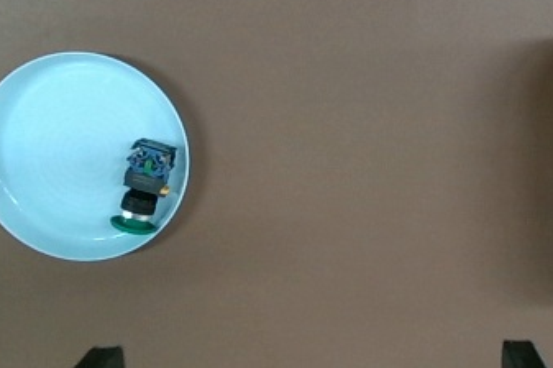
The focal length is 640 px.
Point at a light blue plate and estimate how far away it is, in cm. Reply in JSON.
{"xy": [59, 127], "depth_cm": 56.2}
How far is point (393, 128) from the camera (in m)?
0.581
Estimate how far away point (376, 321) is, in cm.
60.3
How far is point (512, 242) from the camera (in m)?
0.600
